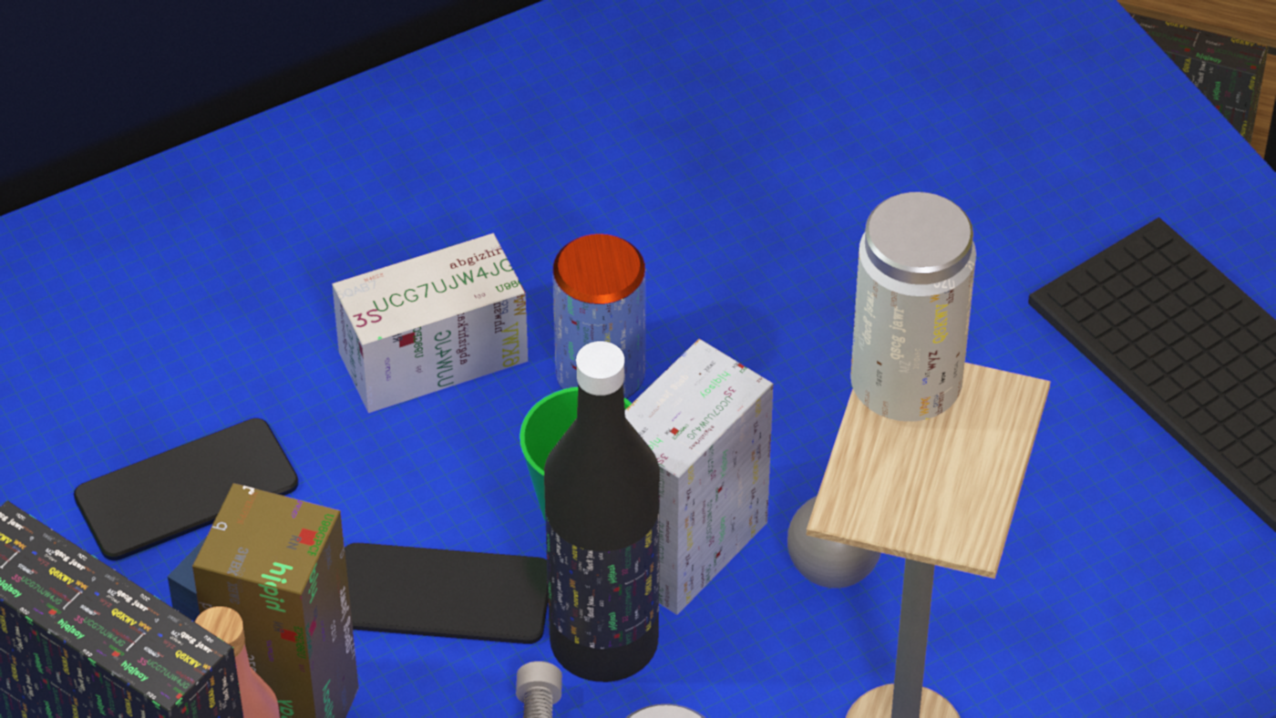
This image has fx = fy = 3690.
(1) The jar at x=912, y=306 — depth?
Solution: 2.19 metres
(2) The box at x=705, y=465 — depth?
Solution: 2.48 metres
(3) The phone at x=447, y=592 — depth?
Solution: 2.58 metres
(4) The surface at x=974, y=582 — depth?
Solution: 2.59 metres
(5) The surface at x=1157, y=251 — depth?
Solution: 2.77 metres
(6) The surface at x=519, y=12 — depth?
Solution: 2.96 metres
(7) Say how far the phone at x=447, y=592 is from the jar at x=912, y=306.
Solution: 0.52 metres
